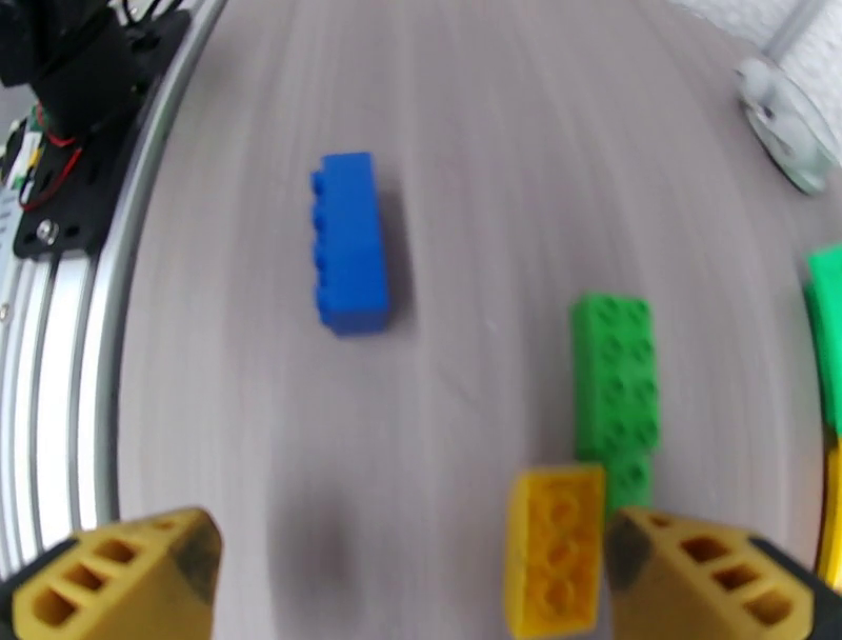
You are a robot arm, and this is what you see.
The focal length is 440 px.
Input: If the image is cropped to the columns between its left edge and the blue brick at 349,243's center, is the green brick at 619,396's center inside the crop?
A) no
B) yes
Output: A
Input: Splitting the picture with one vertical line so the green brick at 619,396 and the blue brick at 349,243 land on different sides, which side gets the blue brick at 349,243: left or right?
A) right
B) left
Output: B
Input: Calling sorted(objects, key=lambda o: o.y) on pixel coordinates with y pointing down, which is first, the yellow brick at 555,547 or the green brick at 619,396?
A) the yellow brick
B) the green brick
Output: B
